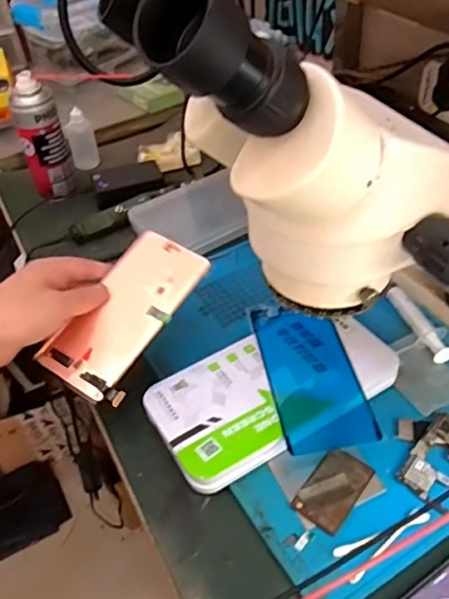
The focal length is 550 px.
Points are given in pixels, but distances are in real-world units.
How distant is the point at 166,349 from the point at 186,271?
78mm

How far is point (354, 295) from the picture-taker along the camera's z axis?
35.5cm

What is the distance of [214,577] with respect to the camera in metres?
0.370

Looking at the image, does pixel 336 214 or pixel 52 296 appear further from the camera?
pixel 52 296

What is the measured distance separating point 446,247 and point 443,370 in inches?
8.28

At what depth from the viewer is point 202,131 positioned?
0.311m

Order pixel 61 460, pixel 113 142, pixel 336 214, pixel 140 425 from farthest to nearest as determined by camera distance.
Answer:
pixel 61 460 > pixel 113 142 > pixel 140 425 > pixel 336 214

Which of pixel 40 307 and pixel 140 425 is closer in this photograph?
pixel 40 307

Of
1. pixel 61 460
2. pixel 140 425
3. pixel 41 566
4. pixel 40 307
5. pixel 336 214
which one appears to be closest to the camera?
pixel 336 214

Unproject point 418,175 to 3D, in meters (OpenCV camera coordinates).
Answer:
(0.100, -0.063, 0.285)

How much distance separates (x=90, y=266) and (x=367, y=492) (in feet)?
0.933

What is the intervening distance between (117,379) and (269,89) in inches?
10.96

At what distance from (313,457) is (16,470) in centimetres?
99.0

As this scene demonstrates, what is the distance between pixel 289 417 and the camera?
430mm

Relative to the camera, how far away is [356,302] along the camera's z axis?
358 millimetres

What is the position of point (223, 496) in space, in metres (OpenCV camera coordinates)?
(-0.001, 0.144, 0.409)

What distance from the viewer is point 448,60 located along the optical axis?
2.220ft

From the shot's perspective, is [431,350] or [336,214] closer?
[336,214]

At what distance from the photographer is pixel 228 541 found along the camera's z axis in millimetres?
386

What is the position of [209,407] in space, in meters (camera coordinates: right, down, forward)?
(-0.012, 0.085, 0.440)

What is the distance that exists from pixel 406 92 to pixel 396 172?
1.866ft

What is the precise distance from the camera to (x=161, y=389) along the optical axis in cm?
45.9

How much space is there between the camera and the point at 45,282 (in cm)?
43.2
